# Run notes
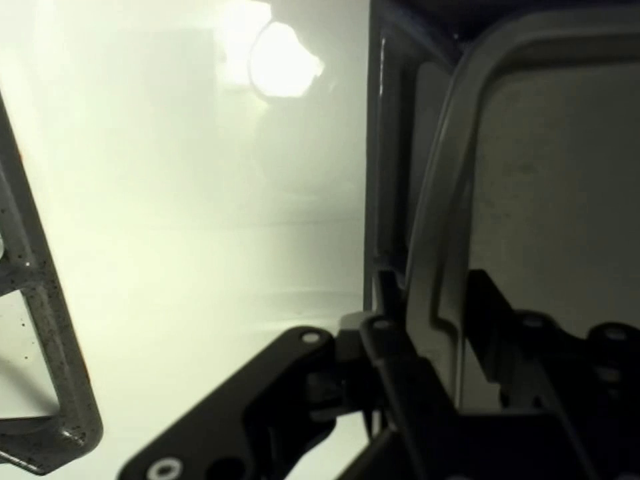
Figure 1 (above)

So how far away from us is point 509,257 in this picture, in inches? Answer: 7.6
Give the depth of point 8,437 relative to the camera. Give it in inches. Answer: 10.3
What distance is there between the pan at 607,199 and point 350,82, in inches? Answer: 4.4
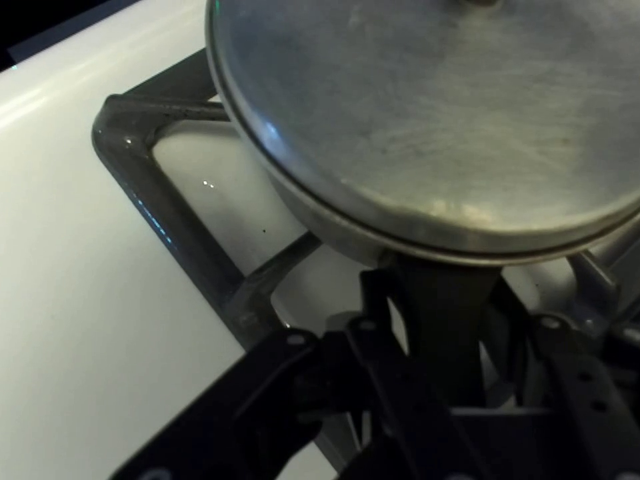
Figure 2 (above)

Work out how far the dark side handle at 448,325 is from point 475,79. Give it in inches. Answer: 2.6
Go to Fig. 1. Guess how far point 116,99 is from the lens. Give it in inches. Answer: 7.9
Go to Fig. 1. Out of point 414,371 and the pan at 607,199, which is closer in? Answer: point 414,371
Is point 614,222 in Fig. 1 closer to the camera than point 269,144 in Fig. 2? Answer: no
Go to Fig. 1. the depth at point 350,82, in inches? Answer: 7.8
